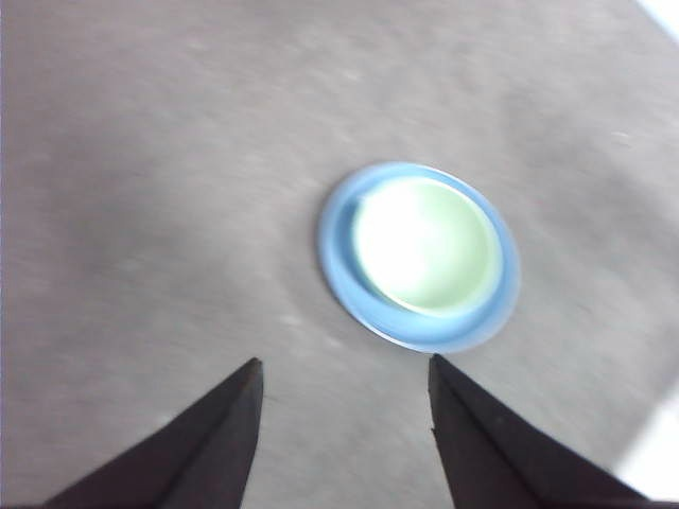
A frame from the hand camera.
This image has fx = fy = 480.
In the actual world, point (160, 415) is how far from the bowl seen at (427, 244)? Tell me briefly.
I'd say 29.3 cm.
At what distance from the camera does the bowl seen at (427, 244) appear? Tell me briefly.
Approximately 50.1 cm.
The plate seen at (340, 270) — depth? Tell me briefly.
45.3 cm or so.
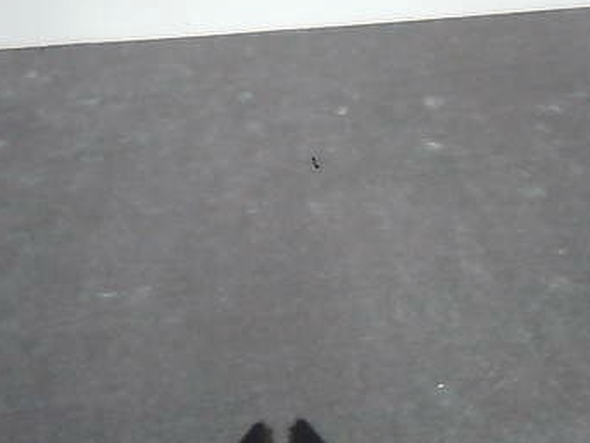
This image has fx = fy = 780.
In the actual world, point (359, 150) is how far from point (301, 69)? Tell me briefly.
I'd say 15.7 cm.
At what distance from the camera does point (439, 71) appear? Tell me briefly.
Approximately 60.9 cm.
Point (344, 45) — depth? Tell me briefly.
67.4 cm or so.
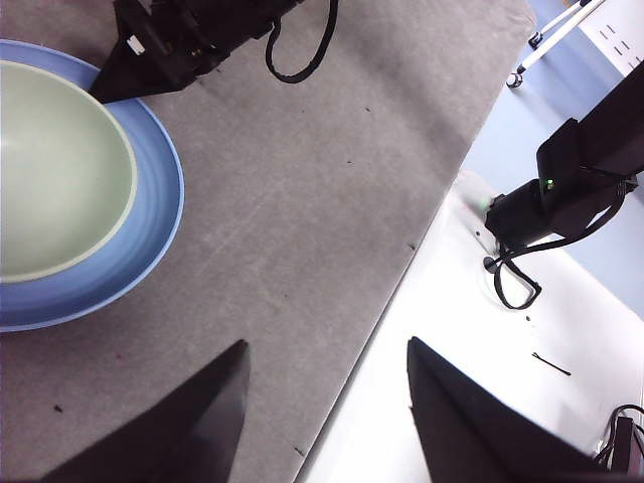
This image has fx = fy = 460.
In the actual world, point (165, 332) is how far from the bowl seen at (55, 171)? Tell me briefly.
I'd say 13.8 cm.
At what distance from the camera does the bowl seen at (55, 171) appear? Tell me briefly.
Approximately 32.5 cm.
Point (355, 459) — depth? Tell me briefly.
34.8 cm or so.
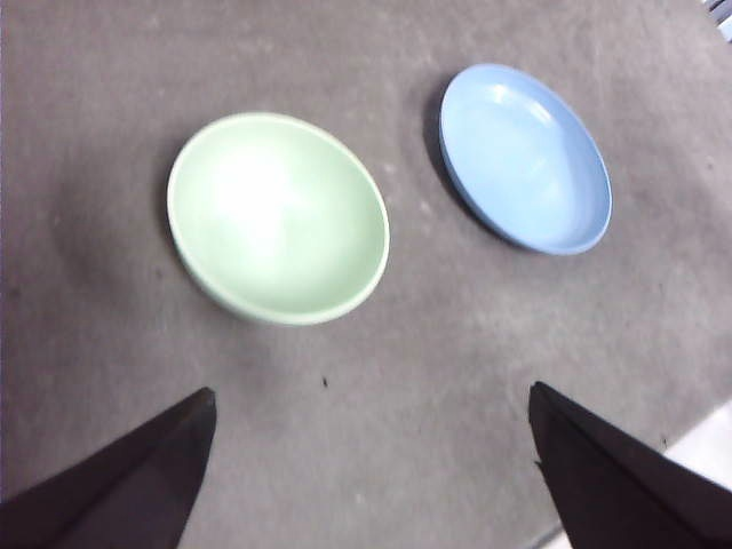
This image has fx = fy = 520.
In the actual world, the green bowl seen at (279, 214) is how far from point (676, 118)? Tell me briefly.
I'd say 60.7 cm.
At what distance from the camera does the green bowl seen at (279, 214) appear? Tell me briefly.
Approximately 36.3 cm.
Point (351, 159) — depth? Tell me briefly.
35.4 cm or so.
